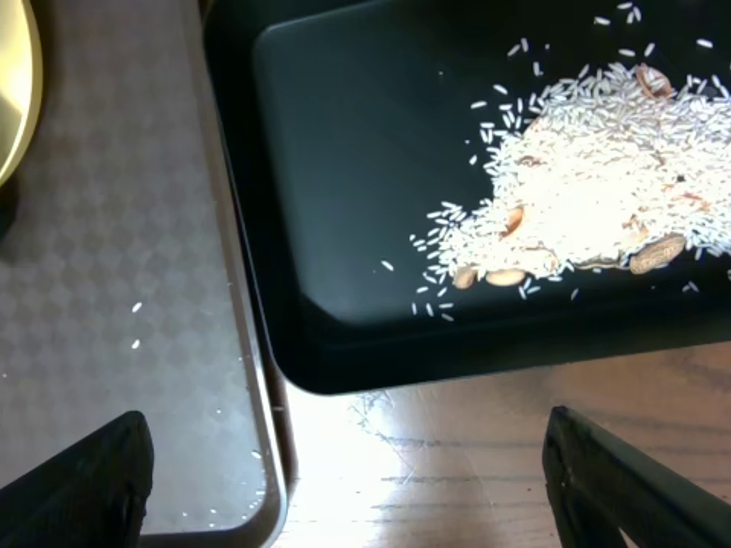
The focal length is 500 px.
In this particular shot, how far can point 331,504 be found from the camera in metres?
0.287

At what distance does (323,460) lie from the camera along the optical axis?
0.282 m

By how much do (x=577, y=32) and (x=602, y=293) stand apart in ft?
0.407

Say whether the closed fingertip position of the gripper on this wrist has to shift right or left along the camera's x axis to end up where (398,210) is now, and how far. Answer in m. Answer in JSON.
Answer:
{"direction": "right", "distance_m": 0.022}

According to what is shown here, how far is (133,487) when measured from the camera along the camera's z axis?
8.5 centimetres

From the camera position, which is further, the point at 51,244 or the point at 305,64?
the point at 51,244

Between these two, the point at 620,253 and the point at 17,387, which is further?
the point at 17,387

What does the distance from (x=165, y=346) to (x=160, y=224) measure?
0.068m

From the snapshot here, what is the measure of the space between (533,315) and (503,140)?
0.293ft

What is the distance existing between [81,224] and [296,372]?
0.473 ft

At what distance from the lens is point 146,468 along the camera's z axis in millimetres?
92

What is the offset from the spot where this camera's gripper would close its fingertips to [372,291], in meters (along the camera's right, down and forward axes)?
(0.009, -0.025, 0.165)

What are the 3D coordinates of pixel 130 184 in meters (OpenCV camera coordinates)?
(-0.125, -0.047, 0.255)

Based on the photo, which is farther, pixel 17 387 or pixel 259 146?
pixel 17 387

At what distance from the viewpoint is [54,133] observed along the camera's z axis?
251mm

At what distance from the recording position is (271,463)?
281 millimetres

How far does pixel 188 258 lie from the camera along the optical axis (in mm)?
261

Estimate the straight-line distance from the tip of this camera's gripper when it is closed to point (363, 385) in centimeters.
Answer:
13.9

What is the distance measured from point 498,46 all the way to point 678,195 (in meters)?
0.110

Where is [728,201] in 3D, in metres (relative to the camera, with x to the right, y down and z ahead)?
(0.171, -0.034, 0.240)

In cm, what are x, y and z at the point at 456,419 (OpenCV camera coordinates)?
(4.9, 8.0, 27.4)

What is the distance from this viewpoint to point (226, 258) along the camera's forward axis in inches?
10.22

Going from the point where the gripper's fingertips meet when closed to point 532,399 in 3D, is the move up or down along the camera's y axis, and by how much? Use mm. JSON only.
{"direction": "down", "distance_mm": 33}

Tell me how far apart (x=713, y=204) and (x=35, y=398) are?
0.379 m

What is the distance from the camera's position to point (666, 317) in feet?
0.811
